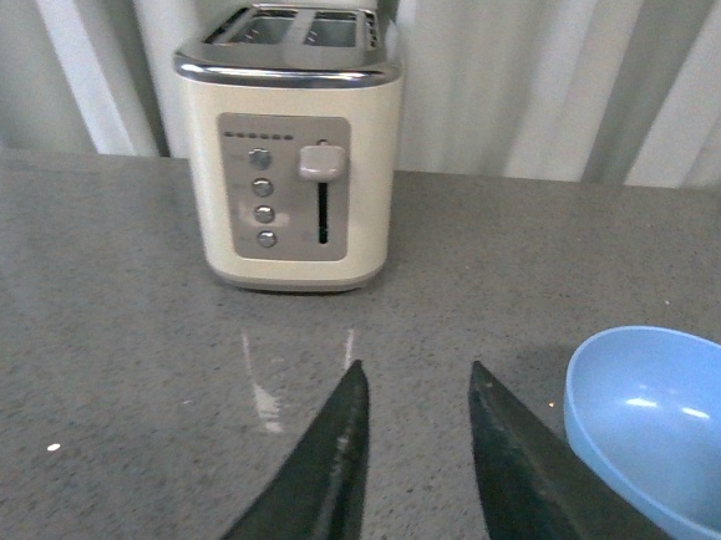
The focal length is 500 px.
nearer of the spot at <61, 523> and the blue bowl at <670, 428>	The spot at <61, 523>
